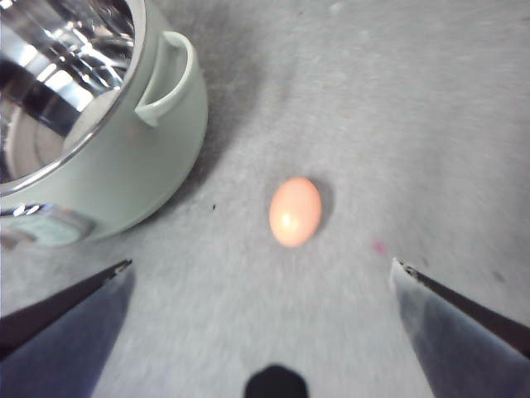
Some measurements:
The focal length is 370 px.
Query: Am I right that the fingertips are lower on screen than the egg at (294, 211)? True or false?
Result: True.
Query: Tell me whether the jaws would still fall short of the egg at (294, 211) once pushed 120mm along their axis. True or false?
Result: True.
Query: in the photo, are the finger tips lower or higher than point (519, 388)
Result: Higher.
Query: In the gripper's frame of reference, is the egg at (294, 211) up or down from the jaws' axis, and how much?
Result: 48mm down.
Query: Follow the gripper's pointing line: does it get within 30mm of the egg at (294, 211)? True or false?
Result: False.
